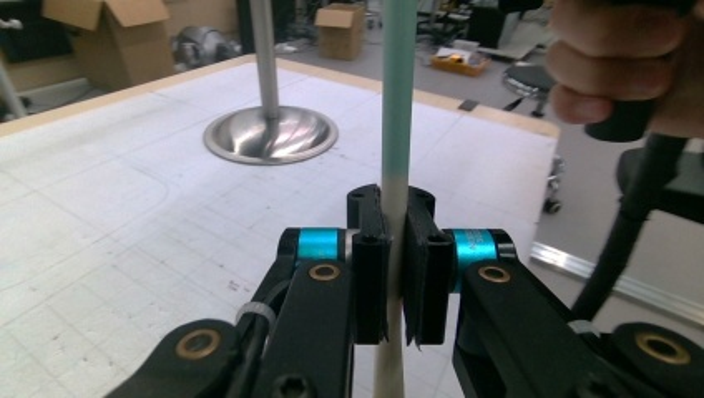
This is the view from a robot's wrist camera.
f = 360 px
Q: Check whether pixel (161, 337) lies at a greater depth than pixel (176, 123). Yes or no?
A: no
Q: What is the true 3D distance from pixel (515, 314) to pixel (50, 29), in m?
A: 2.803 metres
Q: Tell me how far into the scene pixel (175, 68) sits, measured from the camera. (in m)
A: 2.093 metres
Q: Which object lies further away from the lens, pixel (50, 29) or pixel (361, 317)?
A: pixel (50, 29)
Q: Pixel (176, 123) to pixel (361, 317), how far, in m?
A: 0.411 metres
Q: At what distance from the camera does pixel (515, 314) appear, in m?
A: 0.059 metres
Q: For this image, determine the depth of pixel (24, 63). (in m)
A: 2.014 metres
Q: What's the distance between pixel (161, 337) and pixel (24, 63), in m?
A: 2.645 metres
